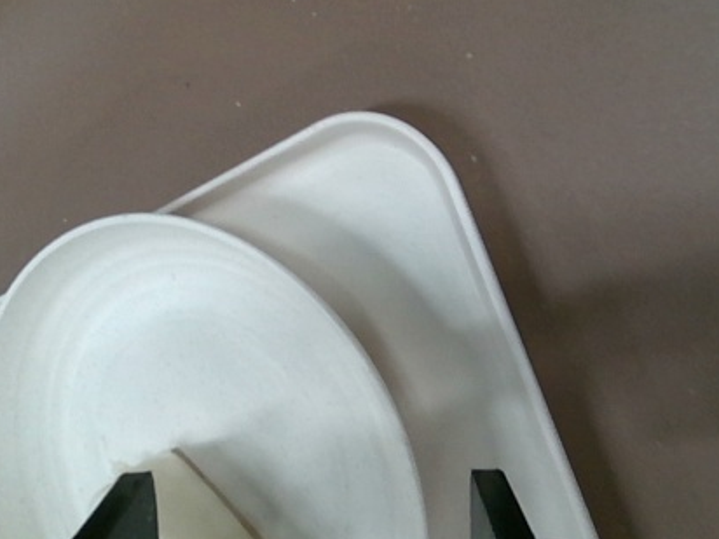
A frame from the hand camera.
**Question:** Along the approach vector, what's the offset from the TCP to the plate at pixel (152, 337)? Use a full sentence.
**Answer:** Counting only the direction the gripper points, the plate is ahead of the jaw tips by 0.096 meters.

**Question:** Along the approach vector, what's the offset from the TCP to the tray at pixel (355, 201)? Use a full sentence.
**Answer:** Counting only the direction the gripper points, the tray is ahead of the jaw tips by 0.059 meters.

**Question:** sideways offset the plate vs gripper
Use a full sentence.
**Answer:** The horizontal offset in the image from the tool tip to the plate is 0.066 meters left.

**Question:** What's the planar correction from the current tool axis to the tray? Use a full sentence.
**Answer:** Aiming the tool tip at the tray without moving forward requires 0.011 meters right and 0.068 meters up.

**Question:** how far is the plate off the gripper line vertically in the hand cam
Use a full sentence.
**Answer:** On the wrist cam picture, the plate is away from where the fingers aim, vertically, by 0.015 meters up.

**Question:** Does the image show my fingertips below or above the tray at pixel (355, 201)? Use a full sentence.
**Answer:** The fingertips appear below the tray at pixel (355, 201) in the image.

